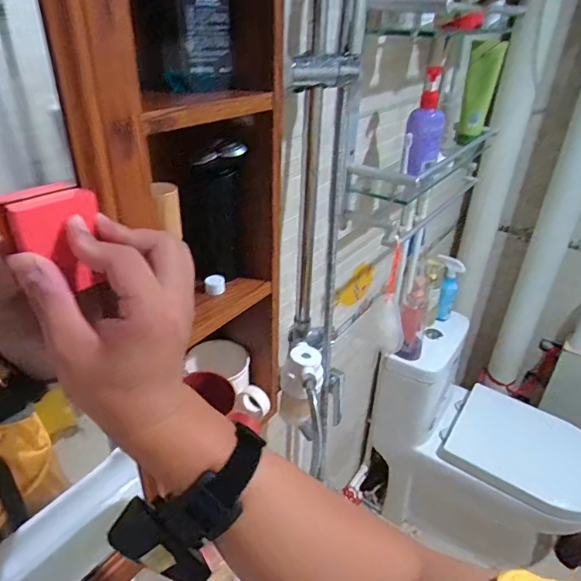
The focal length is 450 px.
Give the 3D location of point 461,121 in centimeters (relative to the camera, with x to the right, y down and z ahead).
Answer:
(38.8, -38.3, 101.8)

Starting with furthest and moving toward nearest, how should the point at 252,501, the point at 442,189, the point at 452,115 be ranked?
the point at 442,189 > the point at 452,115 > the point at 252,501

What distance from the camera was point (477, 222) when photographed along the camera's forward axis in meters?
1.563

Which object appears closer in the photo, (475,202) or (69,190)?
(69,190)

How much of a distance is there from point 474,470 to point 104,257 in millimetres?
1393

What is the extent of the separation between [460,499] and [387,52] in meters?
1.331

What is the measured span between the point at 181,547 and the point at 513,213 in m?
1.467

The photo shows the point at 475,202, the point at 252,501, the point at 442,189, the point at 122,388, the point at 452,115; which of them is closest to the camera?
the point at 122,388

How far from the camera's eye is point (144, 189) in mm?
314

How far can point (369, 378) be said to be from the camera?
143.8cm

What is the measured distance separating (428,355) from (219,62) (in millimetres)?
1177

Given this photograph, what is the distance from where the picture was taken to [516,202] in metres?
1.437

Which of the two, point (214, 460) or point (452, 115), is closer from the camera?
point (214, 460)

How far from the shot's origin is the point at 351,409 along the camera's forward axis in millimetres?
1539

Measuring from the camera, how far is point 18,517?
78.9 cm

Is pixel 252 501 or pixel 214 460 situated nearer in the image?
pixel 214 460

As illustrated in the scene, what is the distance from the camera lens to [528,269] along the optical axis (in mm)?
1509

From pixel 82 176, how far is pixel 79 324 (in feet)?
0.312

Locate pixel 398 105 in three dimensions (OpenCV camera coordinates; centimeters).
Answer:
(21.7, -37.3, 90.4)

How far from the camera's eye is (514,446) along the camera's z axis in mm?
1341

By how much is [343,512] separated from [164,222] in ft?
0.907

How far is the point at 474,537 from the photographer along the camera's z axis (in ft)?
5.028

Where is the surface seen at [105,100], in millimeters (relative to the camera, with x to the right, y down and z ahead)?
(-112, -115, 272)
